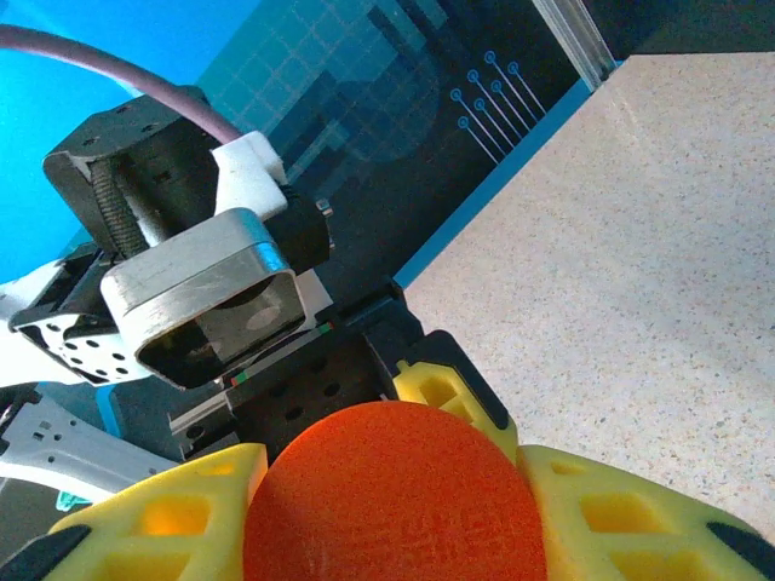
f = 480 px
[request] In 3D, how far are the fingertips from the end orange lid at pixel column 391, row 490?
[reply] It measures 1.8 centimetres.
